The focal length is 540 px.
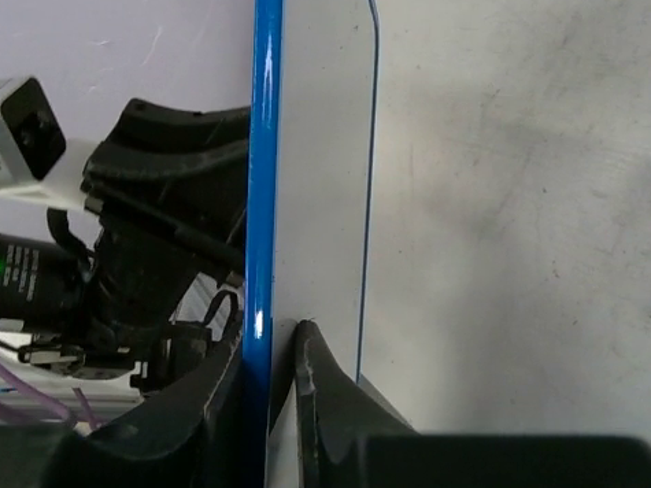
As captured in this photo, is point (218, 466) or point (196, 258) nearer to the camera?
point (218, 466)

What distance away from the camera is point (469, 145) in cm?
42.5

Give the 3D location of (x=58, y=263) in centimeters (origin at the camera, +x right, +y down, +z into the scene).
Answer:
(-16.3, 1.2, 31.8)

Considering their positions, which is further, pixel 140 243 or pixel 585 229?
pixel 585 229

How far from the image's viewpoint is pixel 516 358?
354 millimetres

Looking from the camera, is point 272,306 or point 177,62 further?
point 177,62

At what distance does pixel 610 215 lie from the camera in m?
0.32

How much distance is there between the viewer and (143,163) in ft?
0.84

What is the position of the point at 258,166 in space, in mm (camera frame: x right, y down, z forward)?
(-14, -16, 111)

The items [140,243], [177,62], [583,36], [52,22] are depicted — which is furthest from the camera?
[177,62]

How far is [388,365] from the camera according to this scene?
452mm

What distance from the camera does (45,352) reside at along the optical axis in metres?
0.33

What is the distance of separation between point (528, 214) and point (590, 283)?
6.5cm

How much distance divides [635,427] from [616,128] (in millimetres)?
172

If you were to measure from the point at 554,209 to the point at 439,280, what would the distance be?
0.10m

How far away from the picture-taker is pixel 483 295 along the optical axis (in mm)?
386

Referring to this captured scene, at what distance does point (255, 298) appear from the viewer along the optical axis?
0.361 ft

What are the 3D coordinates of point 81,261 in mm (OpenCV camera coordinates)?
(-150, 10, 322)

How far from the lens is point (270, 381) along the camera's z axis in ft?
0.36

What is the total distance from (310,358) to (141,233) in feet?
0.60

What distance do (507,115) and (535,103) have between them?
0.072 ft

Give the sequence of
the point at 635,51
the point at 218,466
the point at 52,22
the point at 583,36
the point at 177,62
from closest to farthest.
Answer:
the point at 218,466, the point at 635,51, the point at 583,36, the point at 52,22, the point at 177,62
